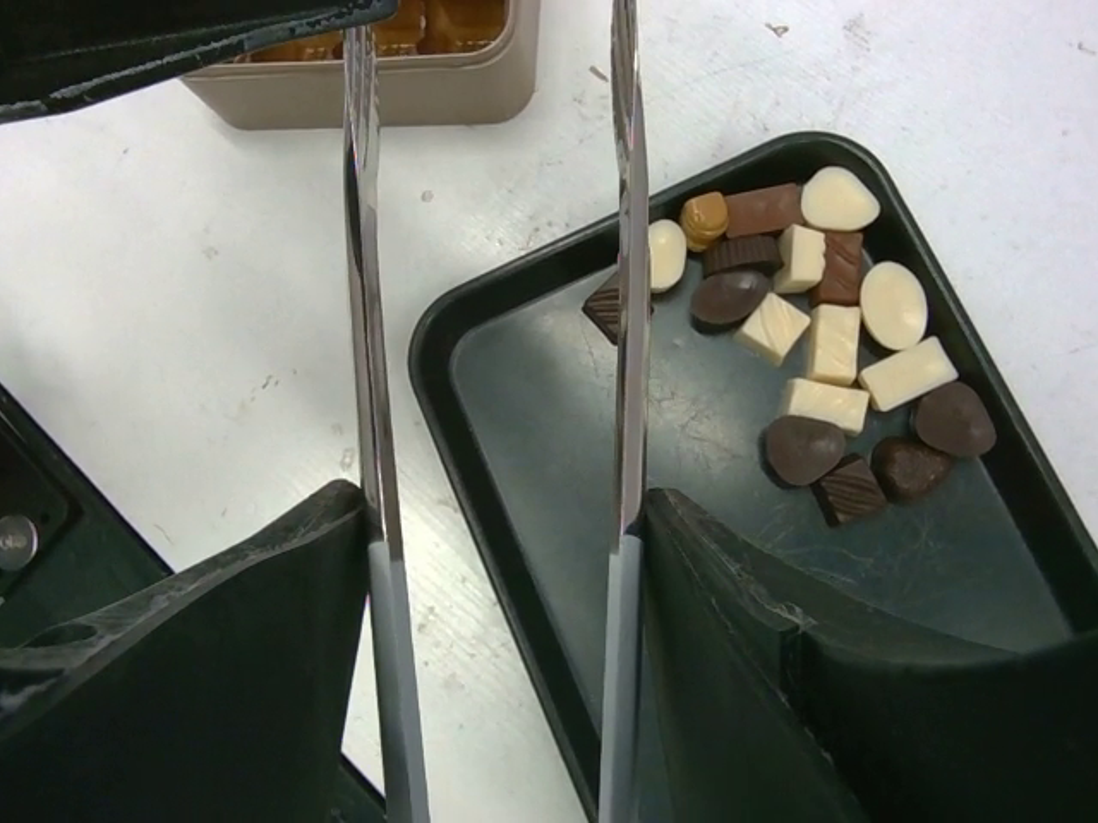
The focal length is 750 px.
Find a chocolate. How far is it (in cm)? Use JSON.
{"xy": [953, 427], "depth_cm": 32.2}
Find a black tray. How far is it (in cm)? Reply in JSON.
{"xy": [978, 561], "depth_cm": 33.0}
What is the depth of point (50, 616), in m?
0.401
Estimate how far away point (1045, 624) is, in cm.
32.3
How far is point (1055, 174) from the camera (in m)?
0.345
